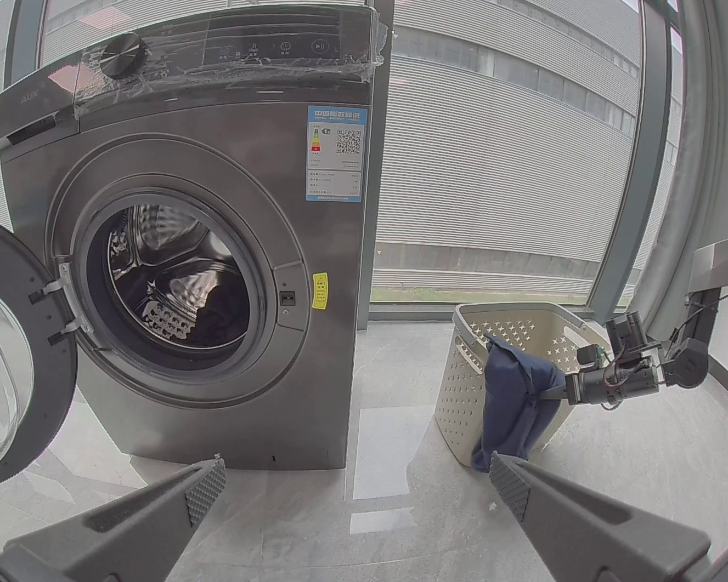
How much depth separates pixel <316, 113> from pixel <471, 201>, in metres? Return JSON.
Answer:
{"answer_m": 0.88}
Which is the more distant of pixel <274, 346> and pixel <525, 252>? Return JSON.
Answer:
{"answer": "pixel <525, 252>"}
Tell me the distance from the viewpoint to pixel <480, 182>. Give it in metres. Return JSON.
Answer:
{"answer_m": 1.14}
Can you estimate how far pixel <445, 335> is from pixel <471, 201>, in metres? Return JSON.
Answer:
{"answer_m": 0.59}
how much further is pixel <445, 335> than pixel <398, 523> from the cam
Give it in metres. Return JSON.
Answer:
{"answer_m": 0.71}
